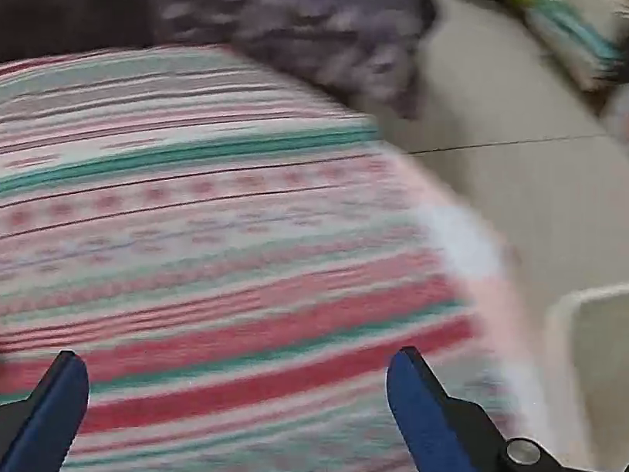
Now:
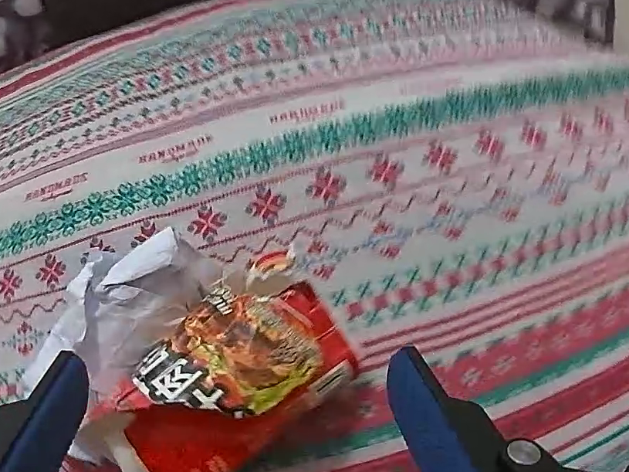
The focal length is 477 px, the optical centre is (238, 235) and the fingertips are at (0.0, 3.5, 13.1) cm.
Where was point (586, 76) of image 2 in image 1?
[302, 134]
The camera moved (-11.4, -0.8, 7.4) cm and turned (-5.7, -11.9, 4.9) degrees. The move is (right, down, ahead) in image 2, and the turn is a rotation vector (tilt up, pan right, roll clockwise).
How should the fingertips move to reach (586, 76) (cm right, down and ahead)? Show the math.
Match in image 1: (302, 134)
Lens distortion: too large to triangulate
Estimated depth: about 21.8 cm
Right of the camera: about 20.9 cm
Down from the camera: about -9.6 cm
From the fingertips = (right, down, depth) - fingertips = (20.9, -9.6, 21.8) - (0.0, 3.5, 13.1) = (20.9, -13.1, 8.7) cm
Is that point where the fingertips would close? no
